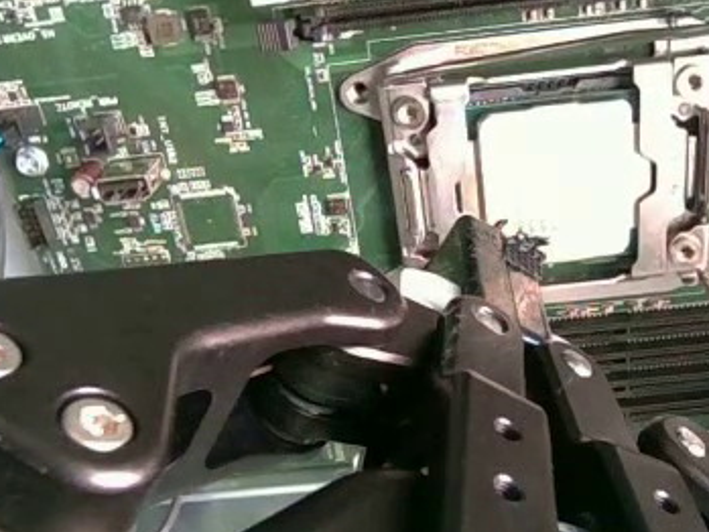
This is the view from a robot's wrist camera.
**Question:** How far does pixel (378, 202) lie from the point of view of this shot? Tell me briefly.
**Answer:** The depth is 218 mm.

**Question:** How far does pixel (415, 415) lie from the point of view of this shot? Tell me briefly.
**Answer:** The depth is 108 mm.

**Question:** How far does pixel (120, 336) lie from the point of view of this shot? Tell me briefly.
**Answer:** The depth is 86 mm.

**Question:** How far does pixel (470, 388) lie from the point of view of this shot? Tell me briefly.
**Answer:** The depth is 100 mm.

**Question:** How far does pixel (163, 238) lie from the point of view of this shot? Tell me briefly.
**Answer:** The depth is 227 mm.

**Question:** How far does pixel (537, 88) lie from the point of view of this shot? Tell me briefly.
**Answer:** The depth is 198 mm.

